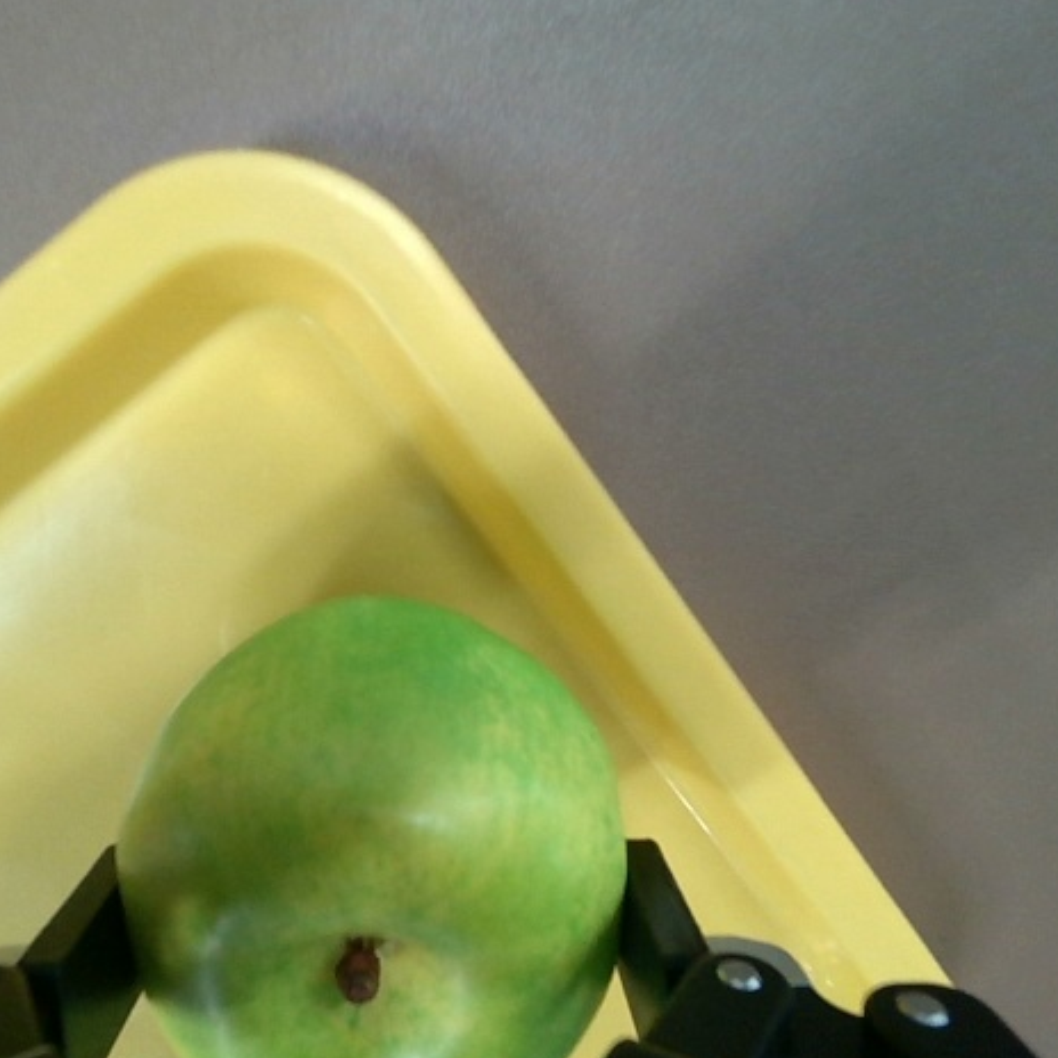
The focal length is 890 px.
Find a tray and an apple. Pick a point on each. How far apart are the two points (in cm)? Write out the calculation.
Tray: at (235, 407), depth ≈ 17.0 cm
Apple: at (372, 863), depth ≈ 11.5 cm
Offset across the image ≈ 7.5 cm
Depth offset = 17.0 - 11.5 = 5.5 cm
Total distance = sqrt(offset across the image^2 + depth offset^2) = sqrt(7.5^2 + 5.5^2) = 9.3 cm
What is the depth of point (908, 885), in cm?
21.8
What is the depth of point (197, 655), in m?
0.185
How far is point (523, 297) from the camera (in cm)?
17.2
